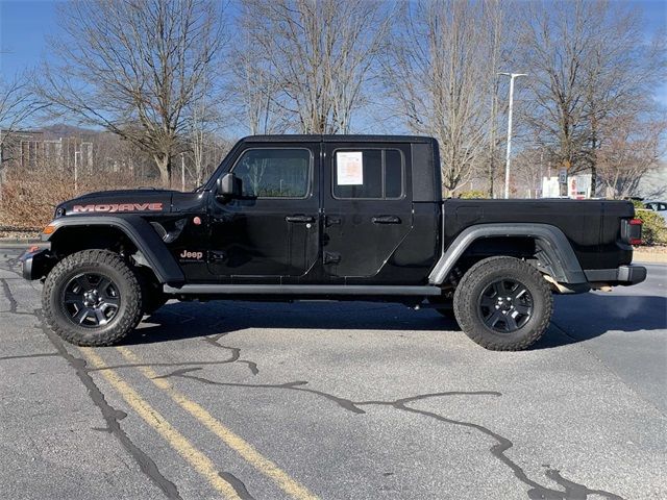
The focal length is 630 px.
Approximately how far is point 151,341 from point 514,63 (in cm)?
2214

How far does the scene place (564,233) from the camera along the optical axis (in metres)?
5.94

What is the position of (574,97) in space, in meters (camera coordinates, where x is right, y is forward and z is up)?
(13.27, 34.41, 8.40)

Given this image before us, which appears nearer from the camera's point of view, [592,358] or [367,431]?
[367,431]

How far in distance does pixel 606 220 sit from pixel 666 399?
189cm

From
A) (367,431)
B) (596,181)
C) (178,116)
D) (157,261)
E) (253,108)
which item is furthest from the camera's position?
(596,181)

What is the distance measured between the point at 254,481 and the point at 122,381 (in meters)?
1.97

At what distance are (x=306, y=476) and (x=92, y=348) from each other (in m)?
3.23

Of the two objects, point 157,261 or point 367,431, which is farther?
point 157,261

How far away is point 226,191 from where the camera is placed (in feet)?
18.7

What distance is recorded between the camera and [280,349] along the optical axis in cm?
589

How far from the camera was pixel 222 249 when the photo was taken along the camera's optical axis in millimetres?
5949

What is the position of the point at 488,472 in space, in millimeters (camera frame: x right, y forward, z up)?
(845, 3414, -1214)

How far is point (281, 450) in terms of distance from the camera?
11.9 ft

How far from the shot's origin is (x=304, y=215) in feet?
19.4

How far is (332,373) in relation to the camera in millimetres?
5172

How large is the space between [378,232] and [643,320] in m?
3.98

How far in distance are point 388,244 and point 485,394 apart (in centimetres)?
179

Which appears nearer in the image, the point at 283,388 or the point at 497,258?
the point at 283,388

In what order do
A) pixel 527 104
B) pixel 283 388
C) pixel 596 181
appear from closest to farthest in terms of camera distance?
pixel 283 388 < pixel 527 104 < pixel 596 181

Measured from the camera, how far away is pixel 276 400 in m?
4.48

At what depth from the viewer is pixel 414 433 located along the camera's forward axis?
3.92m

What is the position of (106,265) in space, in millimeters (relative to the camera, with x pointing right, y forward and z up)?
(-2104, 5805, -140)
